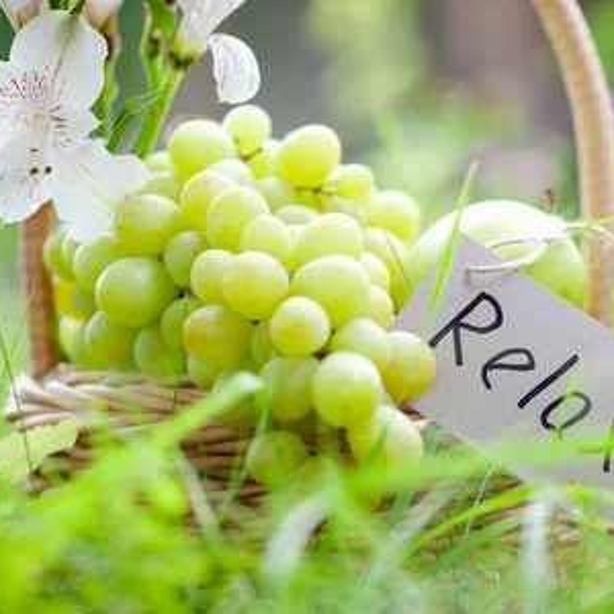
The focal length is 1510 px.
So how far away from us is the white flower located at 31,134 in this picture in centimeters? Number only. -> 45.5
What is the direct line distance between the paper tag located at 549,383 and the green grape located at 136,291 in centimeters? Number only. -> 13.1
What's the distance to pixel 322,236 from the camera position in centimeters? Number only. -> 45.3
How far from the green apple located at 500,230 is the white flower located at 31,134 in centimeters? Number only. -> 15.6
